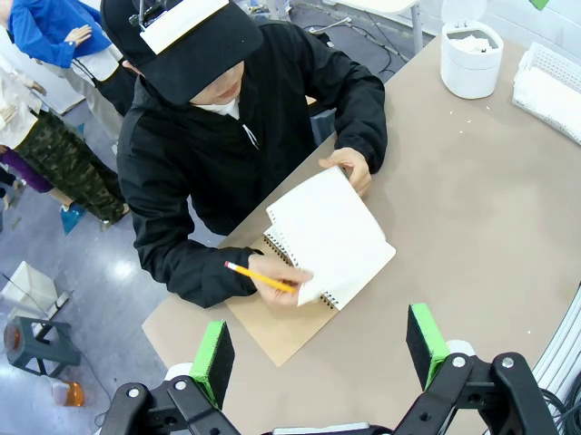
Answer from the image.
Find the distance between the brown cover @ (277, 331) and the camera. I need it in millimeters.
544
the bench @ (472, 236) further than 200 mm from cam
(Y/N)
Y
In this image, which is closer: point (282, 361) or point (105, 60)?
point (282, 361)
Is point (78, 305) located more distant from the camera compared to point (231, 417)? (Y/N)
Y
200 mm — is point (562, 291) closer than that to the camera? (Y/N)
N
